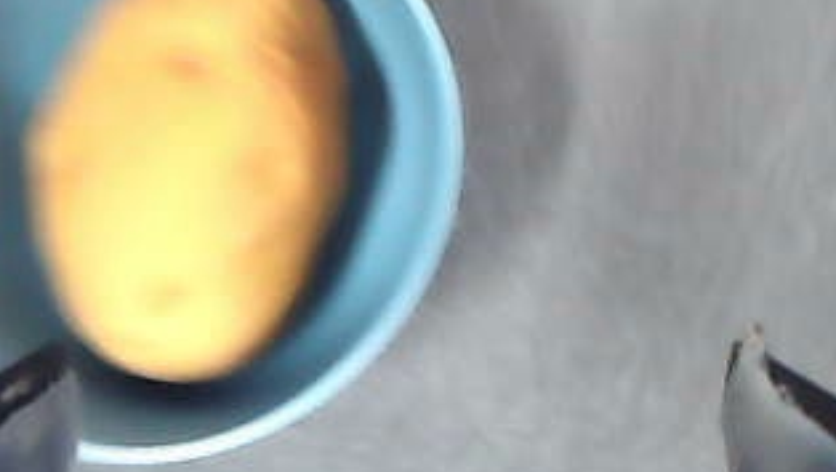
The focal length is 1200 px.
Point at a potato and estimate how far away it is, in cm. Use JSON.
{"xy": [187, 132], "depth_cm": 24.0}
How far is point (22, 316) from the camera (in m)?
0.266
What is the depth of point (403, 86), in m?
0.262
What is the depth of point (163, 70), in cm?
24.6
